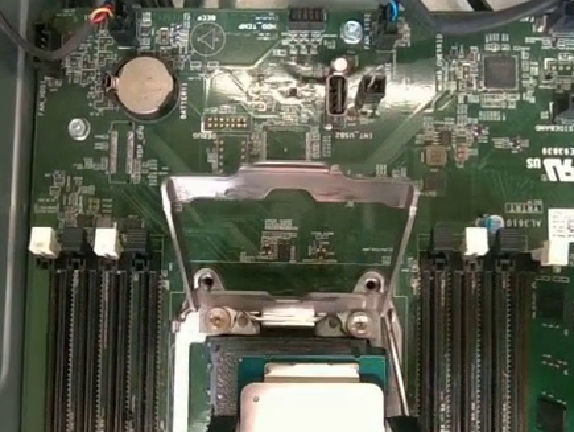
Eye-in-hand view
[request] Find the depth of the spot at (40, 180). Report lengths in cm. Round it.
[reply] It's 18 centimetres away.
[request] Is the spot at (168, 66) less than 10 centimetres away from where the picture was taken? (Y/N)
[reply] N
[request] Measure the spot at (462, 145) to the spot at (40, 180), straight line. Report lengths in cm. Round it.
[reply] They're about 15 centimetres apart.
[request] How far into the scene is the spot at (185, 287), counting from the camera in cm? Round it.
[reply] About 18 centimetres.
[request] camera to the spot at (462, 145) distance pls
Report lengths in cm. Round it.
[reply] It's 18 centimetres away.
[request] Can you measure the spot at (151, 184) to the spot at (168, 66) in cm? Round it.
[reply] Looks like 4 centimetres.
